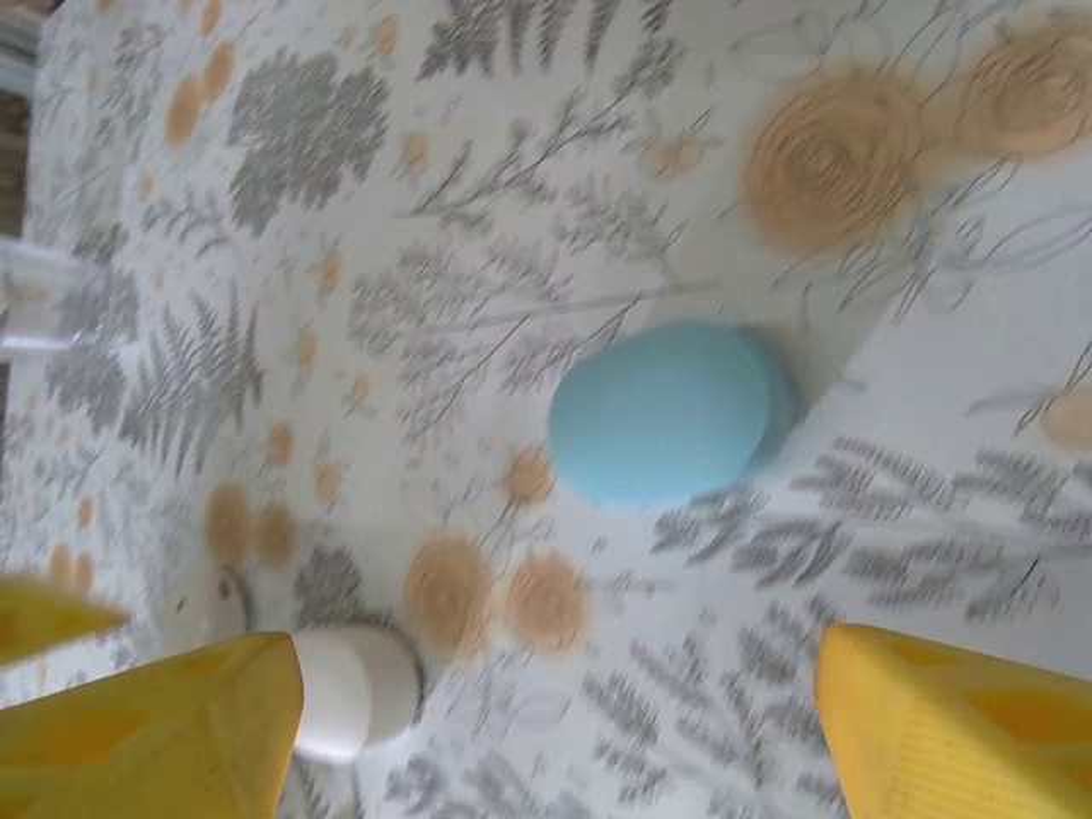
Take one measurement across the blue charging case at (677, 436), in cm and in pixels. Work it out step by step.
Actual span: about 4.0 cm
Endpoints: (642, 331), (697, 495)
Span in the image = sqrt((697 - 642)^2 + (495 - 331)^2) = 173 px
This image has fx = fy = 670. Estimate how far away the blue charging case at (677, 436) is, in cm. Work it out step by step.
Distance from the camera = focal length * actual span / span in the image = 670 * 4.0 / 173 = 15.5 cm
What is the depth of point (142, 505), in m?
0.369
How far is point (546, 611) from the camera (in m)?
0.200
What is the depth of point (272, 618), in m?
0.286
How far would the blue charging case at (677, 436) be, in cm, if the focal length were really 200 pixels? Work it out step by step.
Distance from the camera = focal length * actual span / span in the image = 200 * 4.0 / 173 = 4.6 cm
